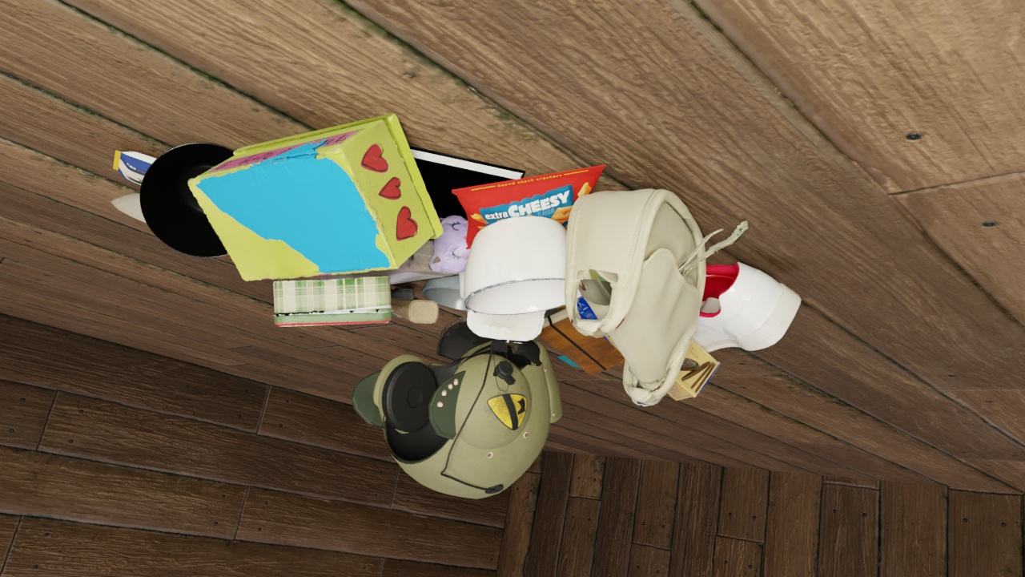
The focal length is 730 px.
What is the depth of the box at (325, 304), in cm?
79.4
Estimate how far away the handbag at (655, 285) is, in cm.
66.3
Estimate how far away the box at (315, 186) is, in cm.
68.4
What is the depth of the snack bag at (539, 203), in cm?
68.8
